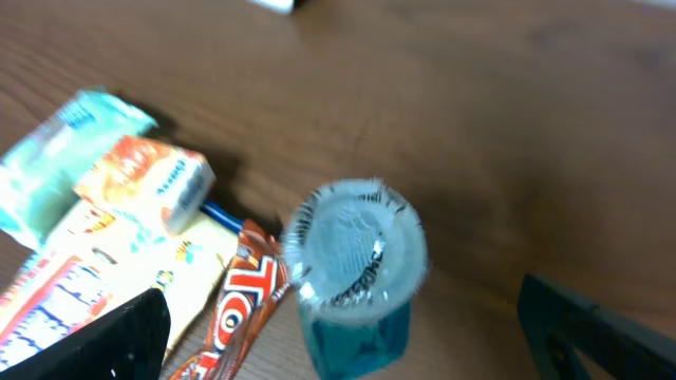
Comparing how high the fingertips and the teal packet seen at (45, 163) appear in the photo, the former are lower.
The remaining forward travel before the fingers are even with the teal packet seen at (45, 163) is 15.3 centimetres.
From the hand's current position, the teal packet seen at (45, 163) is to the left.
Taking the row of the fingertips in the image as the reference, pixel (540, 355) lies below it.
